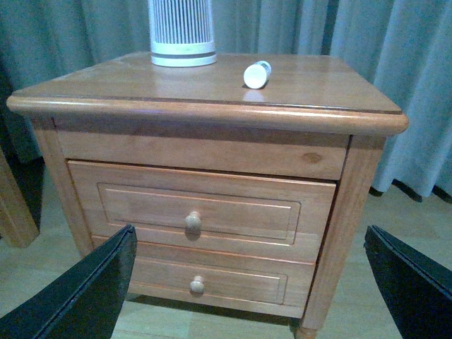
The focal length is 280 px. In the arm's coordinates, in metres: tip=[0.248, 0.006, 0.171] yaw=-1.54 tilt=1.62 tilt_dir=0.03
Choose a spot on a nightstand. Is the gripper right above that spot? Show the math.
Nightstand: pixel (212, 106)
Going straight down, the gripper lands at: (247, 286)
Gap right in the picture ≈ -0.024 m
Gap up in the picture ≈ 0.238 m
Picture right, in the arm's axes = (cos(yaw), sin(yaw)) = (cos(-1.54), sin(-1.54)) = (0.031, -1.000)
Picture up, in the arm's axes = (-sin(yaw), cos(yaw)) = (1.000, 0.031)
Move = gap right × picture right + gap up × picture up = -0.024 × (0.031, -1.000) + 0.238 × (1.000, 0.031) = (0.237, 0.031) m
Target = tip + move = (0.248, 0.006) + (0.237, 0.031) = (0.485, 0.037) m
Distance to move = √(0.237² + 0.031²) = 0.239 m
Lined up (within 0.02 m)? 0.239 ≥ 0.02, so no
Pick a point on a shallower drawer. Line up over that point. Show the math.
Shallower drawer: pixel (205, 278)
Going straight down, the gripper lands at: (247, 286)
Gap right in the picture ≈ -0.054 m
Gap up in the picture ≈ 0.278 m
Picture right, in the arm's axes = (cos(yaw), sin(yaw)) = (cos(-1.54), sin(-1.54)) = (0.031, -1.000)
Picture up, in the arm's axes = (-sin(yaw), cos(yaw)) = (1.000, 0.031)
Move = gap right × picture right + gap up × picture up = -0.054 × (0.031, -1.000) + 0.278 × (1.000, 0.031) = (0.276, 0.063) m
Target = tip + move = (0.248, 0.006) + (0.276, 0.063) = (0.524, 0.069) m
Distance to move = √(0.276² + 0.063²) = 0.283 m
Lined up before the move (within 0.02 m)? 0.283 ≥ 0.02, so no
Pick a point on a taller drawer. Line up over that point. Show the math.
Taller drawer: pixel (201, 208)
Going straight down, the gripper lands at: (247, 286)
Gap right in the picture ≈ -0.049 m
Gap up in the picture ≈ 0.265 m
Picture right, in the arm's axes = (cos(yaw), sin(yaw)) = (cos(-1.54), sin(-1.54)) = (0.031, -1.000)
Picture up, in the arm's axes = (-sin(yaw), cos(yaw)) = (1.000, 0.031)
Move = gap right × picture right + gap up × picture up = -0.049 × (0.031, -1.000) + 0.265 × (1.000, 0.031) = (0.263, 0.057) m
Target = tip + move = (0.248, 0.006) + (0.263, 0.057) = (0.511, 0.063) m
Distance to move = √(0.263² + 0.057²) = 0.269 m
Lined up before the move (within 0.02 m)? 0.269 ≥ 0.02, so no
